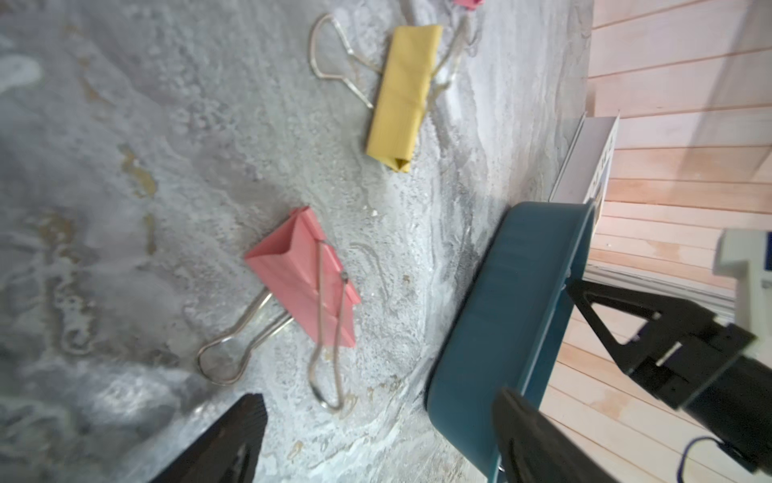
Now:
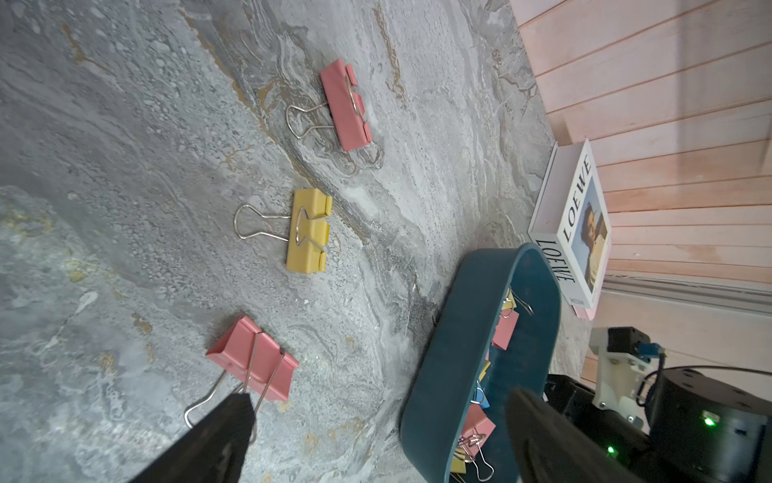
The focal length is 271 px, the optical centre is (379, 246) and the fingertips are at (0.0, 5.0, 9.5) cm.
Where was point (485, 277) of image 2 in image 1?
[547, 232]
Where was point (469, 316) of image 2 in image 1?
[527, 274]
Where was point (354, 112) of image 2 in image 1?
out of view
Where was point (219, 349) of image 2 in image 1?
[278, 250]
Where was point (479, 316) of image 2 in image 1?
[542, 275]
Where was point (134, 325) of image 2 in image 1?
[123, 171]
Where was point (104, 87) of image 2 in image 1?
out of view
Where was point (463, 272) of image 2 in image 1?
[513, 224]
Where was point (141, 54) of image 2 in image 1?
out of view
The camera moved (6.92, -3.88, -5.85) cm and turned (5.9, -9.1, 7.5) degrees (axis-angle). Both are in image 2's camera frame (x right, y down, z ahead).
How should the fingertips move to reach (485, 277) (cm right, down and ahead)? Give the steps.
Match in image 1: (547, 232)
Lens distortion: small
Corrected for the turn = (547, 232) rotated by (-5.9, 9.1, -7.5) degrees = (611, 232)
Shift in x = 611 - 485 = 126 px
Pixels from centre = 611 - 379 = 232 px
Depth = (focal length * move right - pixels from centre * move ahead) / shift = (271 * 6.92 - 232 * (-5.85)) / 126 = (1875.32 - (-1357.2)) / 126 = 3232.52 / 126 = 25.7 cm
Right of the camera ~ 10.2 cm
Down from the camera ~ 2.7 cm
Offset = (right, down, depth) - fingertips = (10.2, 2.7, 25.7) - (0.0, 5.0, 9.5) = (10.2, -2.3, 16.2) cm
Between the fingers? no
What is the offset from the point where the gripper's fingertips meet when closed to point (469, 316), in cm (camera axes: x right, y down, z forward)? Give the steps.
Match in image 1: (527, 274)
Lens distortion: small
Corrected for the turn = (527, 274) rotated by (-5.9, 9.1, -7.5) degrees = (596, 282)
Shift in x = 596 - 469 = 127 px
Pixels from centre = 596 - 379 = 217 px
Depth = (focal length * move right - pixels from centre * move ahead) / shift = (271 * 6.92 - 217 * (-5.85)) / 127 = (1875.32 - (-1269.45)) / 127 = 3144.77 / 127 = 24.8 cm
Right of the camera ~ 8.3 cm
Down from the camera ~ 6.0 cm
Offset = (right, down, depth) - fingertips = (8.3, 6.0, 24.8) - (0.0, 5.0, 9.5) = (8.3, 1.0, 15.3) cm
Between the fingers? no
